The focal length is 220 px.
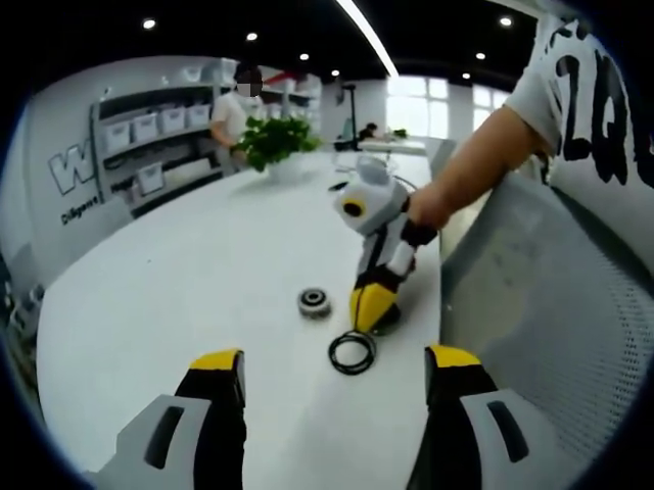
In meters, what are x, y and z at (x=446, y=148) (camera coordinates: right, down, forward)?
(0.600, -0.536, 0.931)

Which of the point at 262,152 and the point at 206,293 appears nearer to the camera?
the point at 206,293

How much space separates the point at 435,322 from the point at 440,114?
4.873 metres

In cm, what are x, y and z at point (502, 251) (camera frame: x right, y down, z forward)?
(21.7, 0.1, 21.3)

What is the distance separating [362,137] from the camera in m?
3.658

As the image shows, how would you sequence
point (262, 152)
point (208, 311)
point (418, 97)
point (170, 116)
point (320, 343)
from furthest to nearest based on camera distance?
point (418, 97)
point (170, 116)
point (262, 152)
point (208, 311)
point (320, 343)

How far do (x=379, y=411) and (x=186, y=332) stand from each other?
253mm

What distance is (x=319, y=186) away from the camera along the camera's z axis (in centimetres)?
79.9

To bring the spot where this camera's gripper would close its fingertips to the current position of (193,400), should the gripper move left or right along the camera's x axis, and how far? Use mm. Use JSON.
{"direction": "left", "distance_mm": 55}

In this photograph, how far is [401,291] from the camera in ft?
0.945

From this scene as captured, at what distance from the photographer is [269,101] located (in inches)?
110.79

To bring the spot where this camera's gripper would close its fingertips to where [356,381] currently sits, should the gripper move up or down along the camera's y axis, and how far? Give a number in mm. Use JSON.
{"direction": "down", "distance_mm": 68}

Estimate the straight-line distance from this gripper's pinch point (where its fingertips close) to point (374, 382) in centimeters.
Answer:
10.1

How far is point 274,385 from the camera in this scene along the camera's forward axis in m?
0.179

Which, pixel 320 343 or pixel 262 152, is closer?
pixel 320 343

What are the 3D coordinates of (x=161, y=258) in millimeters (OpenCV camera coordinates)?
(-401, 19, 398)

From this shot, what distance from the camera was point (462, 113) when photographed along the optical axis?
3.243 m

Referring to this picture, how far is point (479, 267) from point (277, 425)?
30.9 centimetres

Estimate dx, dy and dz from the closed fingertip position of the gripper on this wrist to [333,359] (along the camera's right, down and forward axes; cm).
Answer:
(-0.1, 5.4, 8.8)

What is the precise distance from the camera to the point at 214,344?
0.716 feet

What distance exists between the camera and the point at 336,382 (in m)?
0.182

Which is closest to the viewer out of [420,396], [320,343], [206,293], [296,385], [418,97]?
[420,396]

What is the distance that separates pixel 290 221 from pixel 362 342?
36.8cm

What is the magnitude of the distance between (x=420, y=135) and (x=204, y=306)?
483.9 centimetres

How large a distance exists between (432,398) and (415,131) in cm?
490.6

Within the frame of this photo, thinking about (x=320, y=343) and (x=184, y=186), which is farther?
(x=184, y=186)

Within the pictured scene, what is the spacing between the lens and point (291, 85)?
2.831m
